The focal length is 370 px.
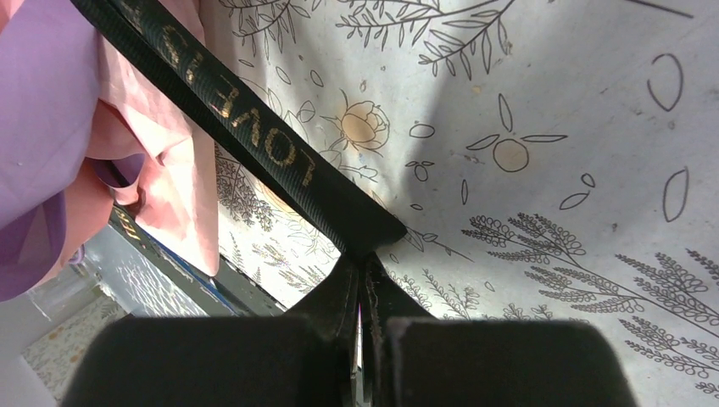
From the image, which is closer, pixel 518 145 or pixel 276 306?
pixel 518 145

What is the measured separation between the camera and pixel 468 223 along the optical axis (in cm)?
11.4

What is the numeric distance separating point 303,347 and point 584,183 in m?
0.08

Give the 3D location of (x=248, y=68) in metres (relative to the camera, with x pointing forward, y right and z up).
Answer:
(0.136, -0.043, 0.052)

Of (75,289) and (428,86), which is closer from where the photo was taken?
(428,86)

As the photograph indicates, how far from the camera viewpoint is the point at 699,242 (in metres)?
0.08

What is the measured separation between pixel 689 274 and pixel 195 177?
6.24 inches

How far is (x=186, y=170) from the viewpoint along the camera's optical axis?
0.477ft

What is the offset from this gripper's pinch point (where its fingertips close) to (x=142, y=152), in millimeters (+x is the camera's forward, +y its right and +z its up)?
(13, -98, 43)

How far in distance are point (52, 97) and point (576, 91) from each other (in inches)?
6.14

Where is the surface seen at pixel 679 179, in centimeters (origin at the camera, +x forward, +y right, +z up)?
(7.6, 6.6, 0.6)

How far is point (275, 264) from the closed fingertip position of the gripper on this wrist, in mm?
80

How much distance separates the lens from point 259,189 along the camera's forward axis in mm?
177

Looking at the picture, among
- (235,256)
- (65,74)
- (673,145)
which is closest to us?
(673,145)

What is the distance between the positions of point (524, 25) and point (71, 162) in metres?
0.15

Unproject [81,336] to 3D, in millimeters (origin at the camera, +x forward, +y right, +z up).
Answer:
(1981, -1537, -702)

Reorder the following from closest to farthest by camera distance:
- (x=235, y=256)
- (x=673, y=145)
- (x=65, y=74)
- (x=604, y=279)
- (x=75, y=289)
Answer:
(x=673, y=145) → (x=604, y=279) → (x=65, y=74) → (x=235, y=256) → (x=75, y=289)

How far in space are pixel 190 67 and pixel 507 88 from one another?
9.0 cm

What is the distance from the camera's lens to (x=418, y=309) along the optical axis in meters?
0.08

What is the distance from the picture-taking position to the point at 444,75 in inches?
3.70

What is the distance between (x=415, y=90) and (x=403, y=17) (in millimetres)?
19

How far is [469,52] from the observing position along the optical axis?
87 millimetres

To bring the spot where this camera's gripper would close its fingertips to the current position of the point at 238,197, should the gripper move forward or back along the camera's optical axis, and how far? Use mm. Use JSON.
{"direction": "forward", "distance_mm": 45}

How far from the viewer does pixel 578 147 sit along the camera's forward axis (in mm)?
84

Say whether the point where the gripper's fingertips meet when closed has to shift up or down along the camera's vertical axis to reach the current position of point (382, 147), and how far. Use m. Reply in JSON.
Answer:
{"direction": "up", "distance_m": 0.038}

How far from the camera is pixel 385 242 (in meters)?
0.13
